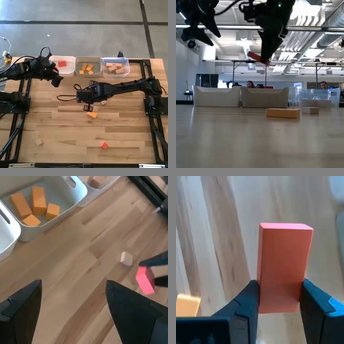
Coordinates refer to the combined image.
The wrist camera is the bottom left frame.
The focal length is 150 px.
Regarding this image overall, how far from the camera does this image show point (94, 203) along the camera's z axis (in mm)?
471

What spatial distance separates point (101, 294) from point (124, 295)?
0.964 ft

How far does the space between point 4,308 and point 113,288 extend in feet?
0.205

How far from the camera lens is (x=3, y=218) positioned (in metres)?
0.275

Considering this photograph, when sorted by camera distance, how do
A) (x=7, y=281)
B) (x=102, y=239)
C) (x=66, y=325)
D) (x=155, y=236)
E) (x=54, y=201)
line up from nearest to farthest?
1. (x=7, y=281)
2. (x=66, y=325)
3. (x=54, y=201)
4. (x=102, y=239)
5. (x=155, y=236)

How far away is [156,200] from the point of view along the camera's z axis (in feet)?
1.970

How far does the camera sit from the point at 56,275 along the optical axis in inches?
13.20

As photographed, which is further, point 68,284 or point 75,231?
point 75,231

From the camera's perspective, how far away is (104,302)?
0.367m

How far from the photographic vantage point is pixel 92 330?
330 mm

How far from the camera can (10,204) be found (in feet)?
1.107

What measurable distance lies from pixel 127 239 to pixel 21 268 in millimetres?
327

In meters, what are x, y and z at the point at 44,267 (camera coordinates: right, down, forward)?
(-0.088, 0.016, 0.329)

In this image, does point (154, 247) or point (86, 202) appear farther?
point (154, 247)

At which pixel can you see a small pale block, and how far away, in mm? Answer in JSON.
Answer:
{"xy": [126, 257], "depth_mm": 435}

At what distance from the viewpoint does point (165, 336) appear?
5.9cm

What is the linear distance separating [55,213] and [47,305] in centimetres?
21.3

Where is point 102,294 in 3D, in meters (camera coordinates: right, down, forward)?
(0.044, 0.083, 0.374)
